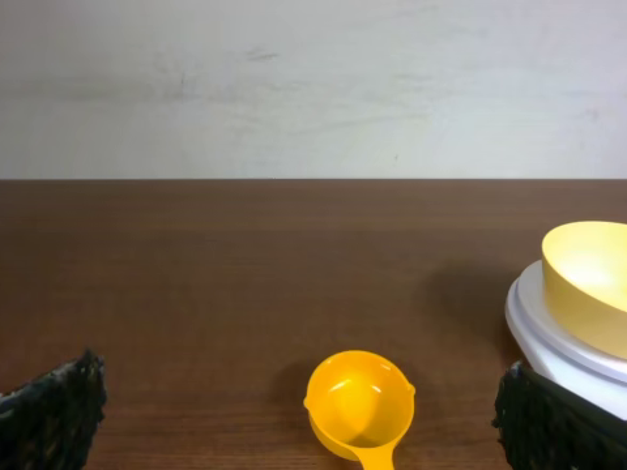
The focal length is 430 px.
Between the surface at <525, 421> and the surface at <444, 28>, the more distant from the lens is the surface at <444, 28>.
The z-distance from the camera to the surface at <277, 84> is 55.5 cm.
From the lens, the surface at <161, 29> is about 51.7 cm away.
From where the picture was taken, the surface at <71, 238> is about 47.3 cm away.
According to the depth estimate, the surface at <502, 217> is 52.7 cm from the camera.
